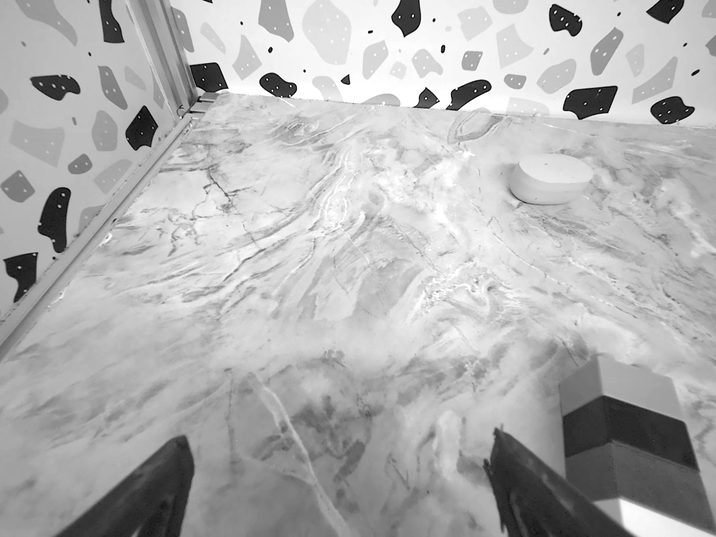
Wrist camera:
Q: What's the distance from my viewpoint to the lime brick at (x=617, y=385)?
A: 14.6 centimeters
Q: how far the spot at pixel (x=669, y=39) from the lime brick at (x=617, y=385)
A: 40.5 centimeters
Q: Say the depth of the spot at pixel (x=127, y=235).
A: 23.0 centimeters
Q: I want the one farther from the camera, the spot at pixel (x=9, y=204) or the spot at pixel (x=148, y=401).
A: The spot at pixel (x=9, y=204)
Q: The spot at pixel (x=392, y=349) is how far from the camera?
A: 18.3 centimeters
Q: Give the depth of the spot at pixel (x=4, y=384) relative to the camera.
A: 15.5 centimeters
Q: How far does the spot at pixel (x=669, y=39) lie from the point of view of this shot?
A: 35.2 centimeters
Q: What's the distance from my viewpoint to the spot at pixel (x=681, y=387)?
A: 18.2 centimeters
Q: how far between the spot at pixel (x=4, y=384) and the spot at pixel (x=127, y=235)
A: 11.5 centimeters
